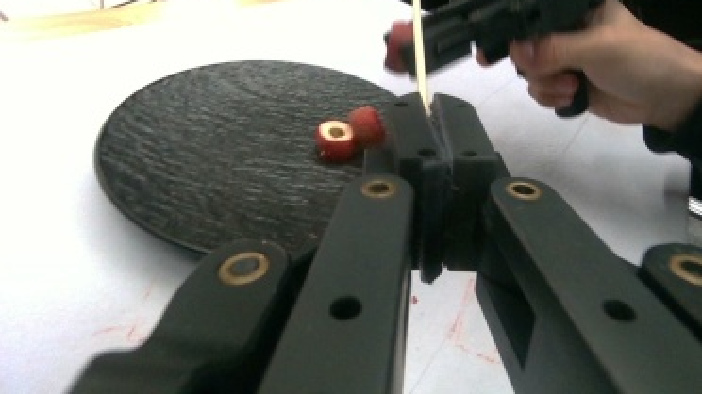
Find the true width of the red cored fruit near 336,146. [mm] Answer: About 25 mm
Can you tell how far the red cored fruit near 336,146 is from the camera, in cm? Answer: About 27.1 cm
